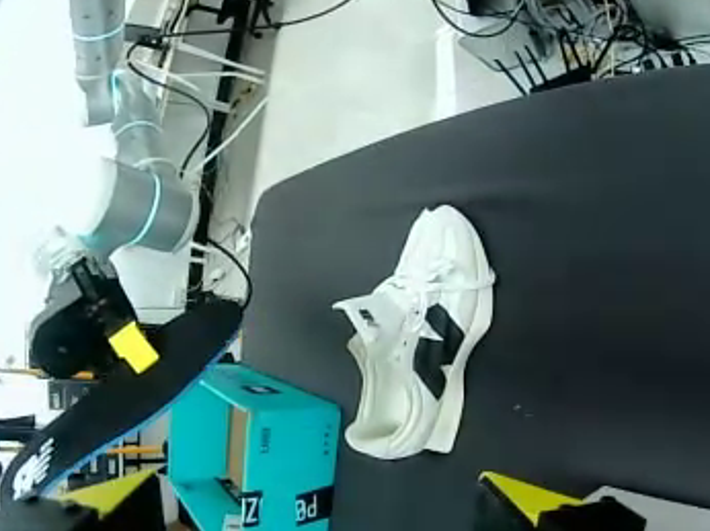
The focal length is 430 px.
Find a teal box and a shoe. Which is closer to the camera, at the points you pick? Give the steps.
Teal box: pixel (251, 445), depth: about 56.8 cm
Shoe: pixel (423, 318), depth: about 42.9 cm
Depths: 42.9 < 56.8
Closer: shoe
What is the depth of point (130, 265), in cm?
314.5
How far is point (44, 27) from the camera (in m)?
2.394
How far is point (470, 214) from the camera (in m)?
0.473
